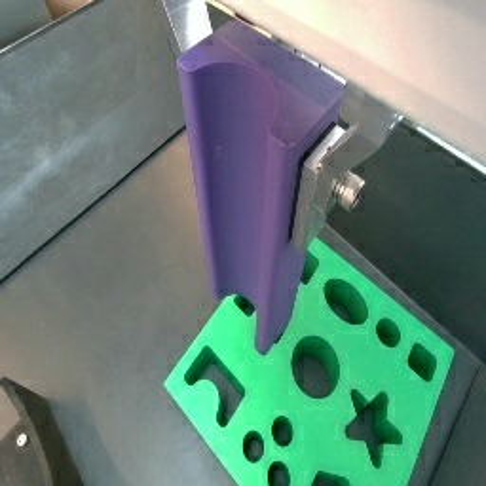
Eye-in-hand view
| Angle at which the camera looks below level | 56 degrees |
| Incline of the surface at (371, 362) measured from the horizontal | 1 degree |
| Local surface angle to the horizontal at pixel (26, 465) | 3 degrees |
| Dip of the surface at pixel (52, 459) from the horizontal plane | 90 degrees |
